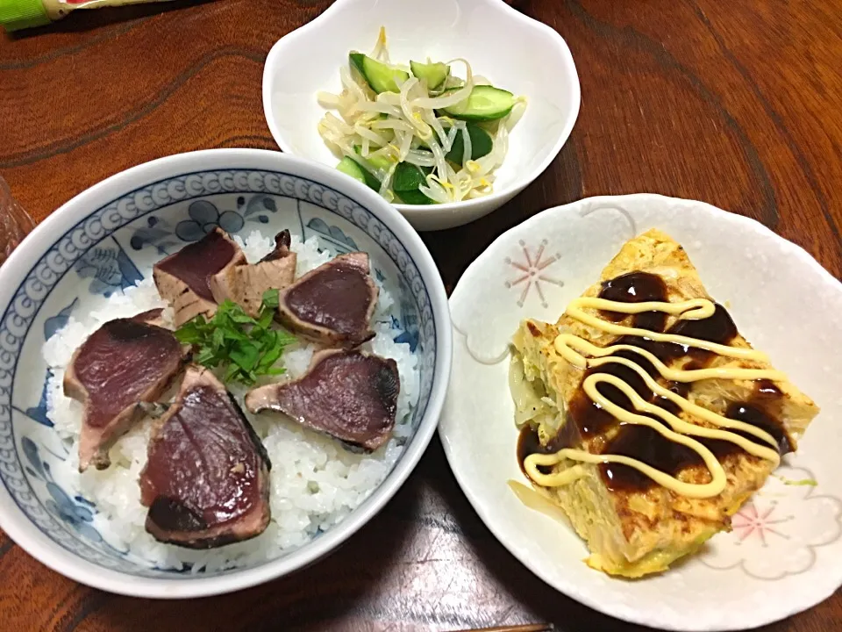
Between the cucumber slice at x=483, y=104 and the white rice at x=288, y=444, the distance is 7.7 in.
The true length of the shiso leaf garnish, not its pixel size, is 1.6 in.
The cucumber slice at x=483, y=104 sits 15.2 in from the camera.
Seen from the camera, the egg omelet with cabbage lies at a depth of 11.4 in.
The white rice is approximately 4.5 in in width.
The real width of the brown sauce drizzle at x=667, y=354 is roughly 2.9 in.
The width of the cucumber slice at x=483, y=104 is 0.6 in.
